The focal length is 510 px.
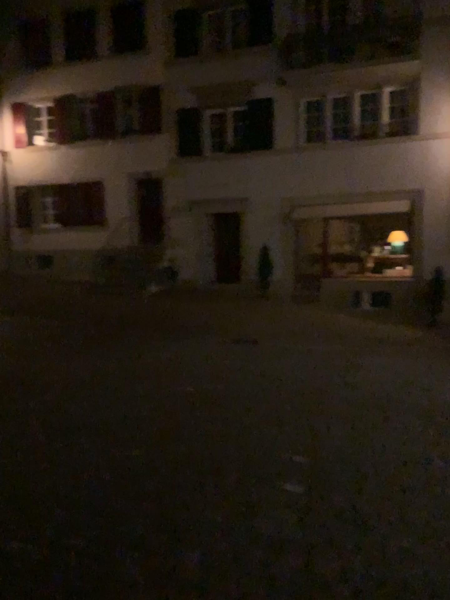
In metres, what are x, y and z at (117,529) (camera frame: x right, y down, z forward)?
(-0.58, 1.28, 2.74)

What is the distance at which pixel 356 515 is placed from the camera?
9.92ft

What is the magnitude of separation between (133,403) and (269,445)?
1.46 metres

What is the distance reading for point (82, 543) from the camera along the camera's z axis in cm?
261

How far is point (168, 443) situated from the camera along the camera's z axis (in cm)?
397

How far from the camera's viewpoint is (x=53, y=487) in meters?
3.17

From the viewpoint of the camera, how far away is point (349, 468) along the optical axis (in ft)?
12.0

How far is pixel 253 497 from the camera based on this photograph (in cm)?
318

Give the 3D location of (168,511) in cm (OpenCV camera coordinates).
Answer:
(-32, 127, 296)

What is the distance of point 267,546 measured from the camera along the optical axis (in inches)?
105

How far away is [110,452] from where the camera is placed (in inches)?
146

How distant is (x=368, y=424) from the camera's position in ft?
15.1

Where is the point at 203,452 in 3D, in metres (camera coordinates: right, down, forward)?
(-0.15, 1.20, 3.83)

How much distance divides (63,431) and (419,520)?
2663mm
